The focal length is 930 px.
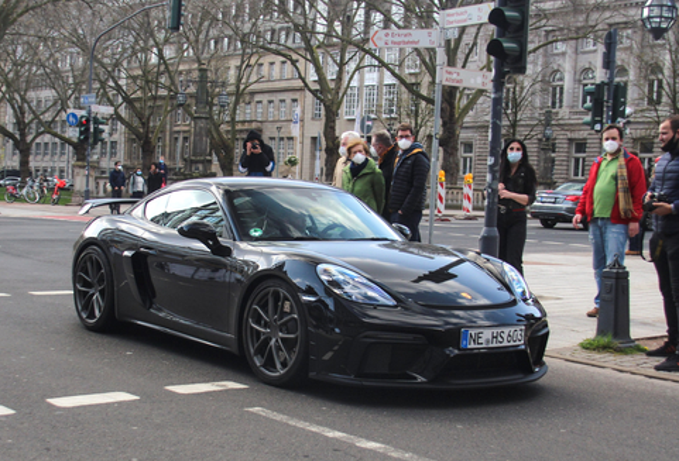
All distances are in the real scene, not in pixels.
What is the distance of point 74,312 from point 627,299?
4938mm

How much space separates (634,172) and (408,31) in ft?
9.43

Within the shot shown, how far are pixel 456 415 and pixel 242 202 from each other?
2322mm

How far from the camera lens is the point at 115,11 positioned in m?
41.8

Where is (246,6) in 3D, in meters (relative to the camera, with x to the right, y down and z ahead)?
(-4.45, -10.74, 44.73)

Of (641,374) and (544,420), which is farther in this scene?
(641,374)

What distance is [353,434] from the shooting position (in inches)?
180

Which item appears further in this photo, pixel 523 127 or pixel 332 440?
pixel 523 127

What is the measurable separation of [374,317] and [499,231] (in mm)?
5213

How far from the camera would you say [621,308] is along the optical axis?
7375 millimetres

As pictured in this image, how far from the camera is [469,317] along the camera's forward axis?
206 inches

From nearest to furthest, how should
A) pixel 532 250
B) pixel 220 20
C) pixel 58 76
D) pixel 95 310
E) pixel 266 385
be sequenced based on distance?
pixel 266 385, pixel 95 310, pixel 532 250, pixel 220 20, pixel 58 76

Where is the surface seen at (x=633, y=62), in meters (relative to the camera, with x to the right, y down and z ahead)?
(17.76, -10.17, 55.65)

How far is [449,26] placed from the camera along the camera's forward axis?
982 centimetres

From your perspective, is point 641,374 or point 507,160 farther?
point 507,160

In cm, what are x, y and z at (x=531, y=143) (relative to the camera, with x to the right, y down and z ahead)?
(1387, -632, 6667)

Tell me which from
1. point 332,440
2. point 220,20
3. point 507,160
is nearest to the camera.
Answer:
point 332,440

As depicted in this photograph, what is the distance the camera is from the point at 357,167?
10649 mm

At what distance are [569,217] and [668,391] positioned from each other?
24.7 meters

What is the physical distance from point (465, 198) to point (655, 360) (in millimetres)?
31434

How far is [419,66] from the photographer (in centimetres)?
6647

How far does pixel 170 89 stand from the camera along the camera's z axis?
2054 inches

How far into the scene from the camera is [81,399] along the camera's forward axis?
5.20 meters
